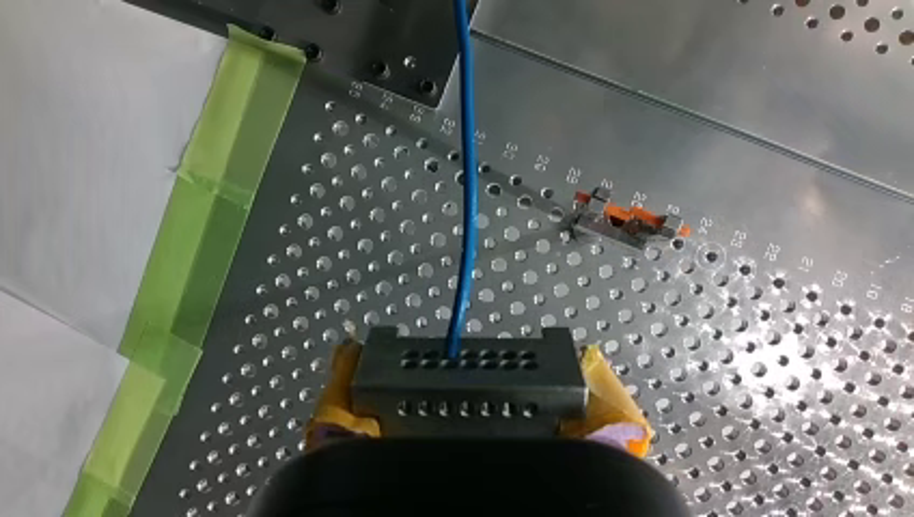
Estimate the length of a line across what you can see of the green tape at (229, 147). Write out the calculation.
Real size ≈ 4.8 cm
Edge pixels: (147, 270), (218, 295)
Apparent size = √((218 − 147)² + (295 − 270)²) = 75 px
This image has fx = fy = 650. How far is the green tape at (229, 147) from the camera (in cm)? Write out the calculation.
Depth = focal length × real size ÷ apparent size = 650 × 4.8 ÷ 75 = 41.6 cm
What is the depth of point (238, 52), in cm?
39.5
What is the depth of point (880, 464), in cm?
37.2
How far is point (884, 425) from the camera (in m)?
0.370
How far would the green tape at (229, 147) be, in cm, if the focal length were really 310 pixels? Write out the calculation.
Depth = focal length × real size ÷ apparent size = 310 × 4.8 ÷ 75 = 19.8 cm
